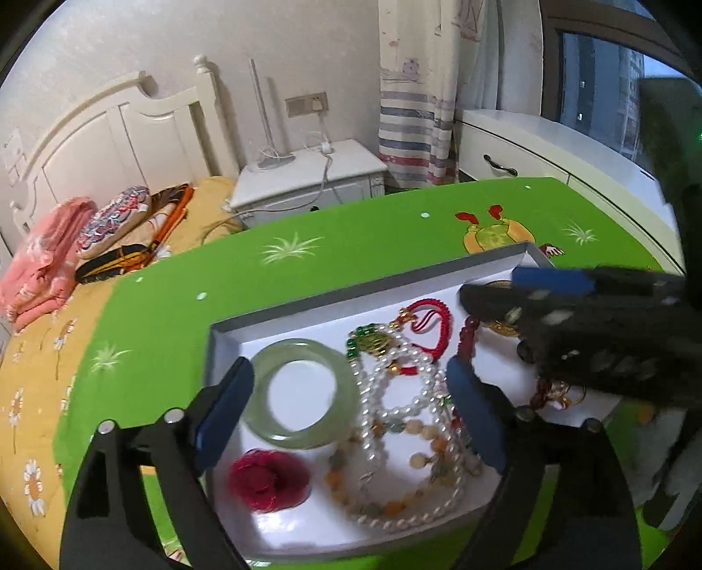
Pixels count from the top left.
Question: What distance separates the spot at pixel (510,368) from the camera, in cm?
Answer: around 16.4 centimetres

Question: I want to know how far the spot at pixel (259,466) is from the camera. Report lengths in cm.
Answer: around 12.1 centimetres

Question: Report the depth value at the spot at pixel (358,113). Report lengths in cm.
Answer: around 100.9 centimetres

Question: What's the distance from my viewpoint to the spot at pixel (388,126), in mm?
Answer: around 811 millimetres

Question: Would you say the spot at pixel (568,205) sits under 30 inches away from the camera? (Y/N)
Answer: Y

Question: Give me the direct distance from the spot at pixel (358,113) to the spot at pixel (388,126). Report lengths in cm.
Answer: around 29.9 centimetres

